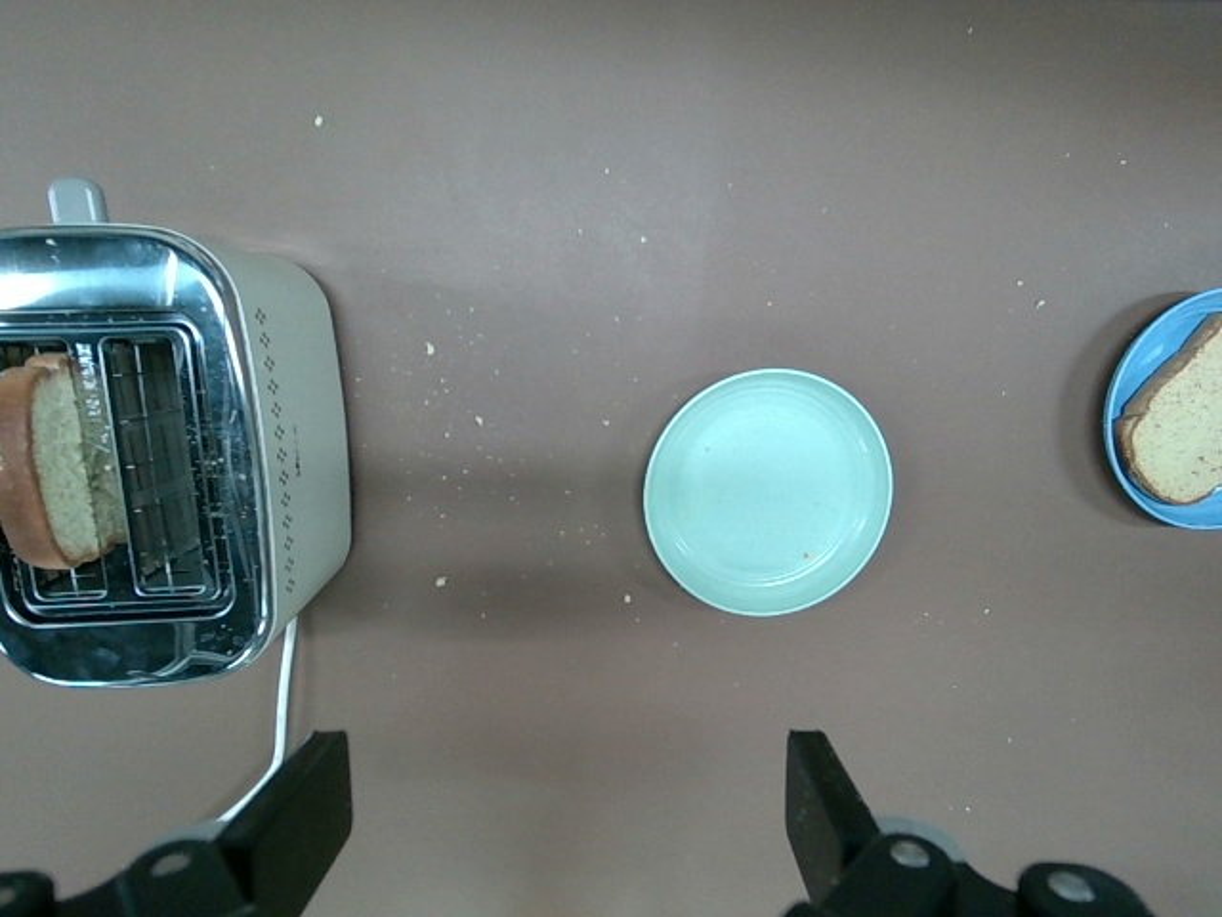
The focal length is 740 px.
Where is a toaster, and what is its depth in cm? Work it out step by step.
Position in the image: (201, 344)
Edge pixels: (175, 232), (175, 682)
Apparent span = 682 - 232 = 450 px
Physical span ≈ 24.3 cm
Distance = focal length · physical span / apparent span = 740 · 24.3 / 450 = 40.0 cm
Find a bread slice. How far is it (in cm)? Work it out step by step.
Position in the image: (62, 514)
Edge pixels: (30, 360), (71, 566)
Apparent span = √((71 - 30)² + (566 - 360)²) = 210 px
Physical span ≈ 10.1 cm
Distance = focal length · physical span / apparent span = 740 · 10.1 / 210 = 35.6 cm
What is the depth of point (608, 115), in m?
0.543
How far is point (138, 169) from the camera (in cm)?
52.7
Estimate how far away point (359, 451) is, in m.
0.574
